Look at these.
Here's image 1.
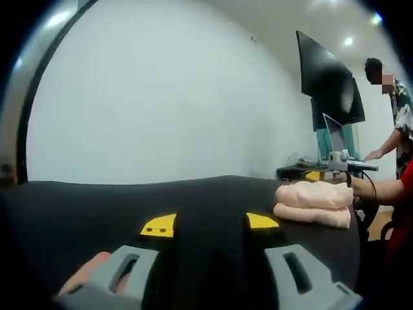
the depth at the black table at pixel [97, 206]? 0.22 metres
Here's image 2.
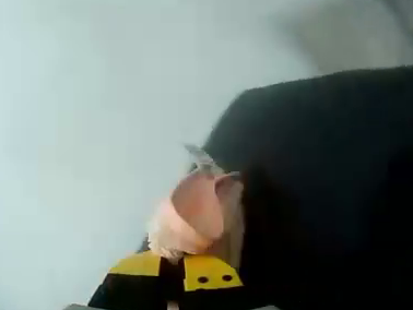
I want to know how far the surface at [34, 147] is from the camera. 0.44 metres
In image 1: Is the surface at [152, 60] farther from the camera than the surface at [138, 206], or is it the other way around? the surface at [152, 60]
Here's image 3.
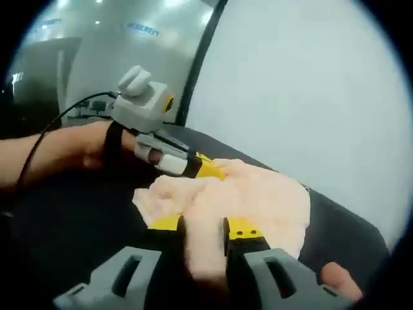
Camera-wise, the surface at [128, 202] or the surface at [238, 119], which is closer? the surface at [128, 202]
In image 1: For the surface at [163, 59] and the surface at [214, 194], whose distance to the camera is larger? the surface at [163, 59]
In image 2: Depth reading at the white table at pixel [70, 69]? 0.43 metres
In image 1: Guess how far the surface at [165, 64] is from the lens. 0.58 metres
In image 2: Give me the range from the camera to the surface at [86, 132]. 0.47 metres
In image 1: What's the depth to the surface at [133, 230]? 0.17 metres
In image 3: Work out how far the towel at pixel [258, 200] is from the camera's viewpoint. 0.14 metres
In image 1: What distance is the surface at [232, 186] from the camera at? 0.54 metres
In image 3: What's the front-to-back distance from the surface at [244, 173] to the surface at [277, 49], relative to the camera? 0.22 metres
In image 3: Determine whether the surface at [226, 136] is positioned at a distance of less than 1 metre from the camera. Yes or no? yes
